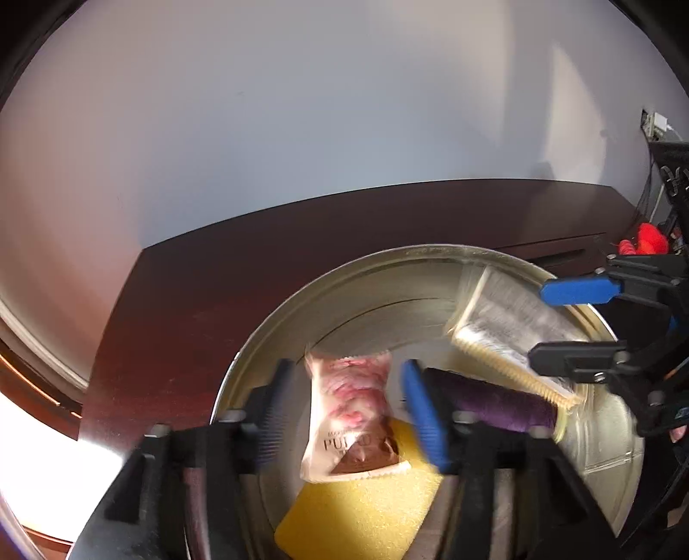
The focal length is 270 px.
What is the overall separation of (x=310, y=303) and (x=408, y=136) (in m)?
0.29

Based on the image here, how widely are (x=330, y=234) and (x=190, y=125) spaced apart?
23.9cm

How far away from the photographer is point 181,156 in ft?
0.87

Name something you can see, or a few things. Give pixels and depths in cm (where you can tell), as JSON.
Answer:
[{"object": "purple spool", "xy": [495, 405]}, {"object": "pink marshmallow packet", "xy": [350, 415]}, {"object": "yellow sponge", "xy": [362, 513]}, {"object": "table", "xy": [193, 301], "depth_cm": 27.2}]

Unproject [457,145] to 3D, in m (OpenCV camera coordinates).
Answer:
(0.172, -0.229, 0.331)

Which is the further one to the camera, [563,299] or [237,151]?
[237,151]

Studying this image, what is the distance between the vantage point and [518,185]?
1.234ft

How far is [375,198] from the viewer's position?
1.202 ft

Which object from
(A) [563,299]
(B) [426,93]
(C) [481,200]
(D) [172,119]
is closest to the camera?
(A) [563,299]

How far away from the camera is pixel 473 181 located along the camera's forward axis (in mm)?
388

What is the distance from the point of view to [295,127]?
282 mm

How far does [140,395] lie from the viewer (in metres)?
0.19

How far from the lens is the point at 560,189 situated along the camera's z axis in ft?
1.21

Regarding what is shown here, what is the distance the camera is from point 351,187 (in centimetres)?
36.7

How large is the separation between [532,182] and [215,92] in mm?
545

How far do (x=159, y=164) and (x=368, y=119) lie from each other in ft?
0.95

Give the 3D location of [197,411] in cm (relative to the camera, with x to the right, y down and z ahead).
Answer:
(-12.6, 9.9, 18.4)

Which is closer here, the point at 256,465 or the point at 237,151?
the point at 256,465
